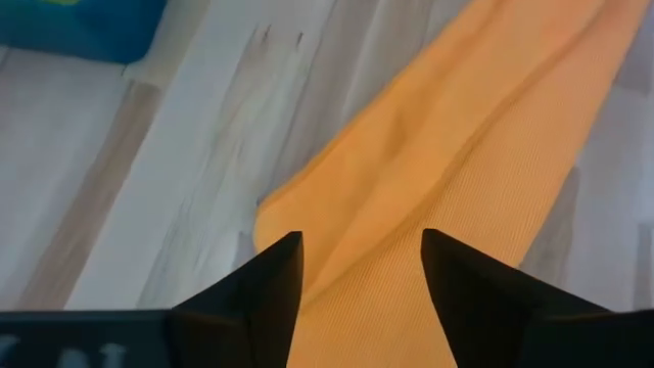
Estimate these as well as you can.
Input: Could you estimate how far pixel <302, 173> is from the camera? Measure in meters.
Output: 0.232 meters.
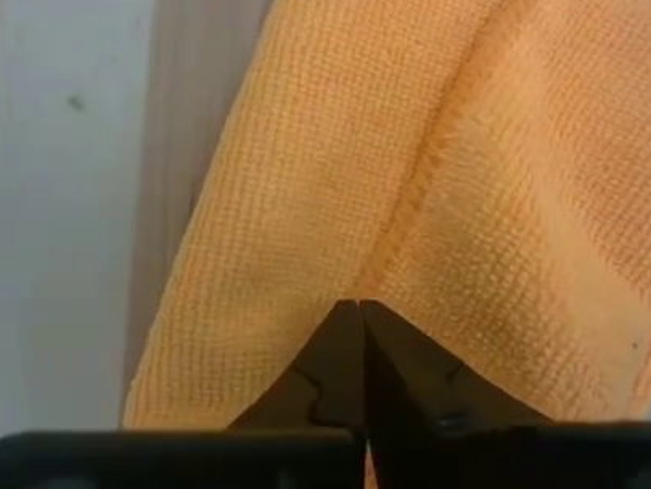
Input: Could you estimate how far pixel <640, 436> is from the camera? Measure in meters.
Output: 0.036 meters.
